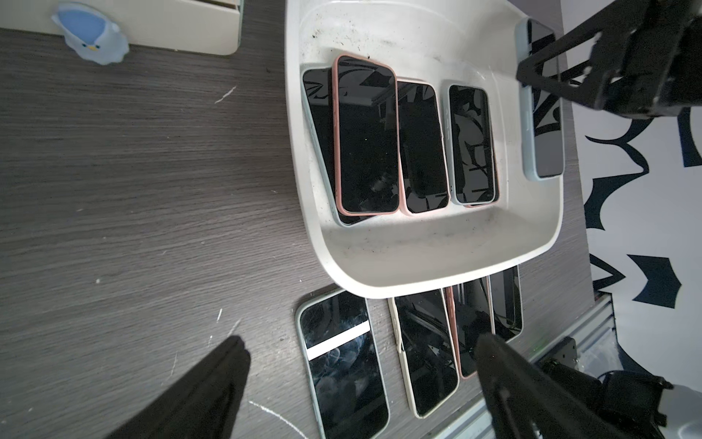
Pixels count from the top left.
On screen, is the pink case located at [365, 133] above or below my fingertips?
Above.
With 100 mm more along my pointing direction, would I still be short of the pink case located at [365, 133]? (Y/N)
Y.
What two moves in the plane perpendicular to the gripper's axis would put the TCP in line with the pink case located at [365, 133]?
Right 8 mm and up 42 mm.
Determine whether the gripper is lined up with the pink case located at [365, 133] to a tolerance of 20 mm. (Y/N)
N.
